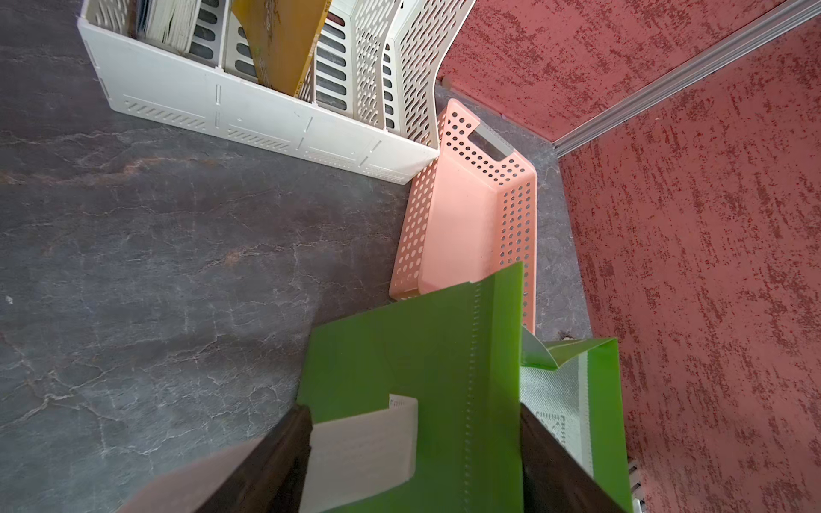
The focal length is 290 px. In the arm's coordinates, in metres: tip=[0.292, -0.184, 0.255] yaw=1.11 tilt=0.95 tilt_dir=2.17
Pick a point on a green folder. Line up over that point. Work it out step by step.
Green folder: pixel (444, 355)
Going straight down, the gripper lands at: (375, 408)
Offset right in the image ≈ 0.032 m
Offset up in the image ≈ 0.018 m
Image right, in the arm's axes = (cos(yaw), sin(yaw)) = (cos(1.11), sin(1.11)) = (0.445, 0.896)
Image up, in the arm's axes = (-sin(yaw), cos(yaw)) = (-0.896, 0.445)
Move = offset right × image right + offset up × image up = 0.032 × (0.445, 0.896) + 0.018 × (-0.896, 0.445) = (-0.002, 0.037) m
New position = tip + move = (0.292, -0.184) + (-0.002, 0.037) = (0.290, -0.147) m
Length of the move = √((-0.002)² + 0.037²) = 0.037 m
Already lined up (within 0.02 m)? 0.037 ≥ 0.02, so no
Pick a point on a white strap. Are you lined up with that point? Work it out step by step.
White strap: pixel (364, 440)
Going straight down, the gripper lands at: (375, 408)
Offset right in the image ≈ -0.005 m
Offset up in the image ≈ -0.009 m
Image right, in the arm's axes = (cos(yaw), sin(yaw)) = (cos(1.11), sin(1.11)) = (0.445, 0.896)
Image up, in the arm's axes = (-sin(yaw), cos(yaw)) = (-0.896, 0.445)
Move = offset right × image right + offset up × image up = -0.005 × (0.445, 0.896) + (-0.009) × (-0.896, 0.445) = (0.006, -0.008) m
New position = tip + move = (0.292, -0.184) + (0.006, -0.008) = (0.298, -0.192) m
Length of the move = √(0.006² + (-0.008)²) = 0.010 m
Lined up (within 0.02 m)? 0.010 < 0.02, so yes
